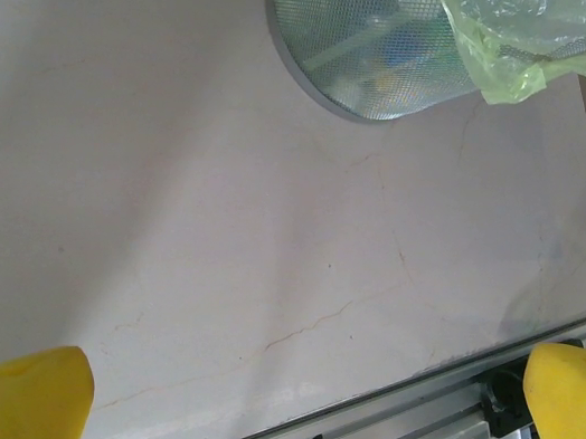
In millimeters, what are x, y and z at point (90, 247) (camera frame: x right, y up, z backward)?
(-143, -20, -312)

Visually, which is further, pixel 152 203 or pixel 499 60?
pixel 152 203

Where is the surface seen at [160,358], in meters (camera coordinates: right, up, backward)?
(-0.097, -0.102, -0.327)

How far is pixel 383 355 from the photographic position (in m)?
0.43

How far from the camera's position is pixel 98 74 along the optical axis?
328mm

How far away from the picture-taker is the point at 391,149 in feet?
1.51

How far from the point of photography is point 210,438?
13.34 inches

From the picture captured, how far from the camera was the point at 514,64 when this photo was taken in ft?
0.89

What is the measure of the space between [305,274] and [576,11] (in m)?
0.28

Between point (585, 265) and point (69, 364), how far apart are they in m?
0.70

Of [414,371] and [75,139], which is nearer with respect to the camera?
[75,139]

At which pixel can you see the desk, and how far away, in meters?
(166, 161), 0.346 meters

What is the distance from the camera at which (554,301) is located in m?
0.57

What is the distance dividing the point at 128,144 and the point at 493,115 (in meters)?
0.45

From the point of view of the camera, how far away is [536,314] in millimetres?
550

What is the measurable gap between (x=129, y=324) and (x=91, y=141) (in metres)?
0.14

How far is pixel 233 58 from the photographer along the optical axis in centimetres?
38.4

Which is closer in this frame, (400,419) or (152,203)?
(152,203)
